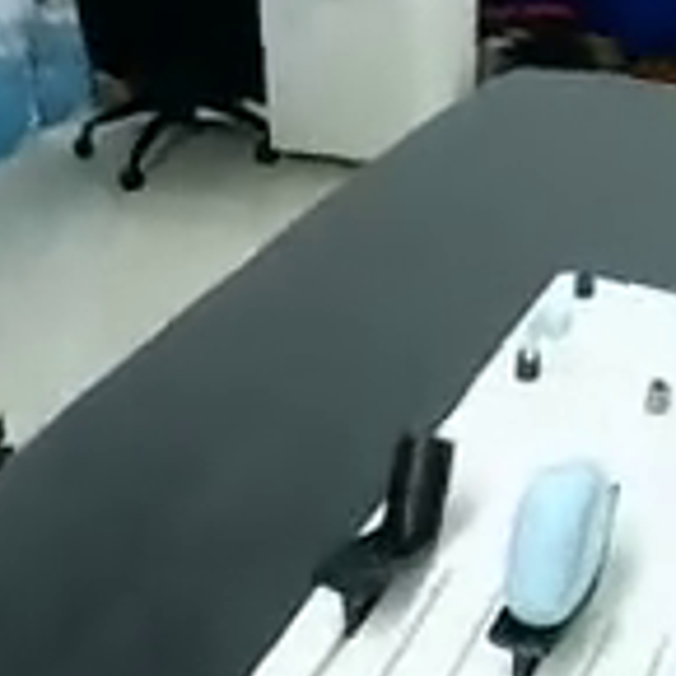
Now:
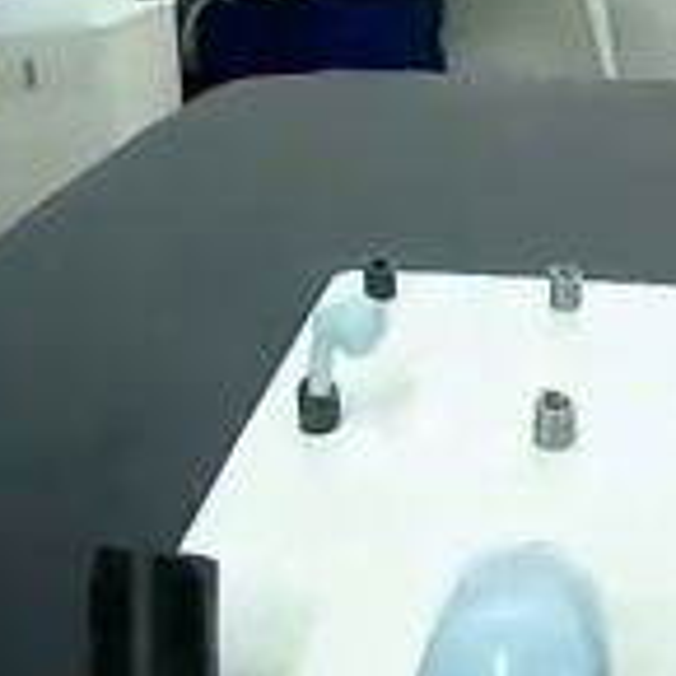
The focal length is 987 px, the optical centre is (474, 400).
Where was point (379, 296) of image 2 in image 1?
[581, 295]
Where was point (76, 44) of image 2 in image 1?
out of view
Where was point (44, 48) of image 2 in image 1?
out of view
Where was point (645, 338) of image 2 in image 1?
out of view
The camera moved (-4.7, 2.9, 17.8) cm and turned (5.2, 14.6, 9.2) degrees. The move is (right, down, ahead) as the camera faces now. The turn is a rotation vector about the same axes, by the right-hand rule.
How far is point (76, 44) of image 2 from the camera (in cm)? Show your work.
Same point in image 1: out of view, so can't triangulate
Depth: about 191.3 cm
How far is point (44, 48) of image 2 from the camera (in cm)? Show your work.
Same point in image 1: out of view, so can't triangulate
Depth: about 191.9 cm
